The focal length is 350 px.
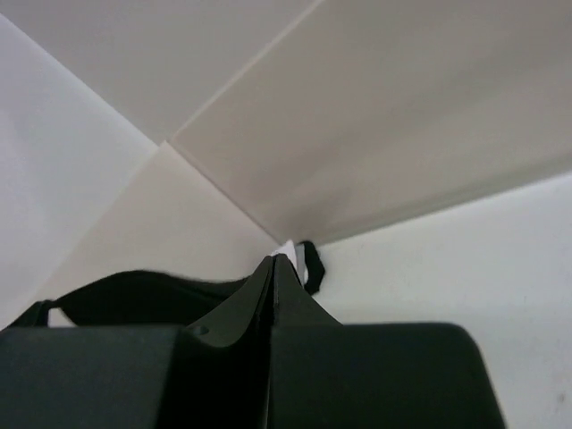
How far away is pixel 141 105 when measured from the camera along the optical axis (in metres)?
0.992

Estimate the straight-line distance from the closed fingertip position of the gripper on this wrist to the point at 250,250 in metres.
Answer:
1.052

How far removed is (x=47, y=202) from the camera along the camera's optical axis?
83.4 centimetres

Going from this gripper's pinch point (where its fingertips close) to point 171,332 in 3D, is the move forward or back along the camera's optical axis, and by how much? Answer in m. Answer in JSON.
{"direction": "back", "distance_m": 0.116}

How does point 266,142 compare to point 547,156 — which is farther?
point 266,142

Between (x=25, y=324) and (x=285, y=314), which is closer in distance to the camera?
(x=285, y=314)

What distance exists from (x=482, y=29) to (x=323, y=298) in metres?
0.678

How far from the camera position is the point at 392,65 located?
2.193 ft

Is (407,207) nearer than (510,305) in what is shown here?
No

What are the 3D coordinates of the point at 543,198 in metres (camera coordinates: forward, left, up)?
(0.676, -0.499, 0.037)

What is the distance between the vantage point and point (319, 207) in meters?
1.068

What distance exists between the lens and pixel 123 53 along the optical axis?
868mm

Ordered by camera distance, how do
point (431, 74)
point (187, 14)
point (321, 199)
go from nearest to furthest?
1. point (431, 74)
2. point (187, 14)
3. point (321, 199)

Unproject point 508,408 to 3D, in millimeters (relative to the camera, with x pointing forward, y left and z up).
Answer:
(502, -319, -277)

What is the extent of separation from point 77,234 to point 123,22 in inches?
20.22

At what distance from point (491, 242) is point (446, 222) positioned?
0.422 ft

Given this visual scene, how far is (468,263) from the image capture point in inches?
27.59

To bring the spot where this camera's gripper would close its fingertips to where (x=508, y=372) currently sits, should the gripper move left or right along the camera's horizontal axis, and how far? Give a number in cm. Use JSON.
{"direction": "right", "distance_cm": 34.3}

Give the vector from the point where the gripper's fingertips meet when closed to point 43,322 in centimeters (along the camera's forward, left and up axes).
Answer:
(29.4, 30.7, -11.4)

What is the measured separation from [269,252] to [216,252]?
0.222m

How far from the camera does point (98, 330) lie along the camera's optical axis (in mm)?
34

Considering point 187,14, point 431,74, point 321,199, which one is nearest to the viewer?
point 431,74

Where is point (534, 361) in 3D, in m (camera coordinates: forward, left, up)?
(0.516, -0.368, -0.214)

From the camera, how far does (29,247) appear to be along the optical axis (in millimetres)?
779

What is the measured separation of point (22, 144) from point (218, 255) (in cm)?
57.5

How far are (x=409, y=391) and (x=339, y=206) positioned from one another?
1016 millimetres

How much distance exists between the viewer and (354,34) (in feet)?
2.131
